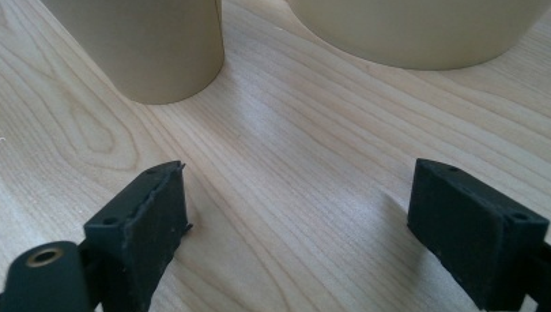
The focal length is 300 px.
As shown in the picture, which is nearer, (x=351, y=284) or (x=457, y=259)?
(x=457, y=259)

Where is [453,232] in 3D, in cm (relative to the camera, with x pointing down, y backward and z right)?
(1.9, -7.2, 4.4)

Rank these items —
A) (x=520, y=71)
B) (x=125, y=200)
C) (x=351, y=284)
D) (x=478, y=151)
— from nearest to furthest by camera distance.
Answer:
(x=125, y=200)
(x=351, y=284)
(x=478, y=151)
(x=520, y=71)

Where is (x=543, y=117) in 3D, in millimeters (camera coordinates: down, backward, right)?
(-16, -123, 112)

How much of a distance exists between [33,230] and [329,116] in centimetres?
11.5

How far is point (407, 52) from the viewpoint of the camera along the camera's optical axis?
12.8 cm

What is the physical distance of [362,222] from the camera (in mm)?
101

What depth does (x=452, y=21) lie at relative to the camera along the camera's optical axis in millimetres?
113

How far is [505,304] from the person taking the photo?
0.063 metres

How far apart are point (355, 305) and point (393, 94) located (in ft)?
0.284

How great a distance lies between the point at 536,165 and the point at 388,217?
0.064m

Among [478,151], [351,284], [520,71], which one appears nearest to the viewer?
[351,284]

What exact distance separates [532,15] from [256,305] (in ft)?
0.508

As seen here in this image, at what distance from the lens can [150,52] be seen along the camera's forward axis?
0.327ft

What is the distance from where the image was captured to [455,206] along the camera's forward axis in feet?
0.235

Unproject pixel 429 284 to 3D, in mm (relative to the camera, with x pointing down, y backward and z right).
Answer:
(40, -92, 48)

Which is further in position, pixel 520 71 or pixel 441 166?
pixel 520 71

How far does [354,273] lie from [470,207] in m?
0.041

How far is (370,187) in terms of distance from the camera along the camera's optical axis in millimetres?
107

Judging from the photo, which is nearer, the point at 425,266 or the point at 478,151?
the point at 425,266

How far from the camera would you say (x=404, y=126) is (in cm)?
12.1

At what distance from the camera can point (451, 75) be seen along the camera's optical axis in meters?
0.135

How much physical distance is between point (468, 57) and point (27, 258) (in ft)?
0.540
